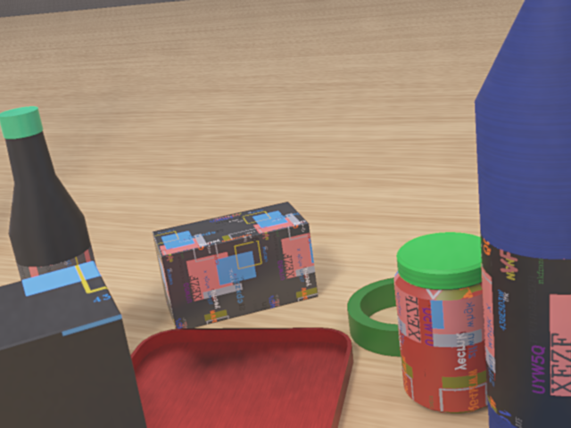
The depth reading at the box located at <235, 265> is 0.717 m.
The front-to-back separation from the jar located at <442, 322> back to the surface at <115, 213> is 0.530 m.
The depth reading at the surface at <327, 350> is 0.653 m.
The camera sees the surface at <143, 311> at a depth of 0.771 m.
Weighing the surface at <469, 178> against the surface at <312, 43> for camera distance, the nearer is the surface at <469, 178>.
